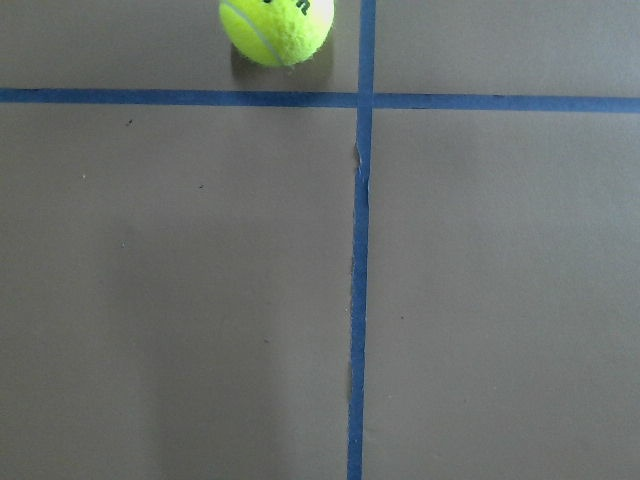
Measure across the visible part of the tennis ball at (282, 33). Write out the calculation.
Real size ≈ 6.0 cm
Edges: (226, 33), (328, 33)
Size in pixels = 328 - 226 = 102 px
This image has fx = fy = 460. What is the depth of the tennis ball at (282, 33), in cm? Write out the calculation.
Distance = focal length × real size / size in pixels = 460 × 6.0 / 102 = 27.1 cm
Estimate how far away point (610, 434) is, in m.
0.321
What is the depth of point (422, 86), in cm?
31.0
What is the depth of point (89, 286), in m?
0.322
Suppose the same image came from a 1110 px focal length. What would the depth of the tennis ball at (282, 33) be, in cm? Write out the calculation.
Distance = focal length × real size / size in pixels = 1110 × 6.0 / 102 = 65.3 cm
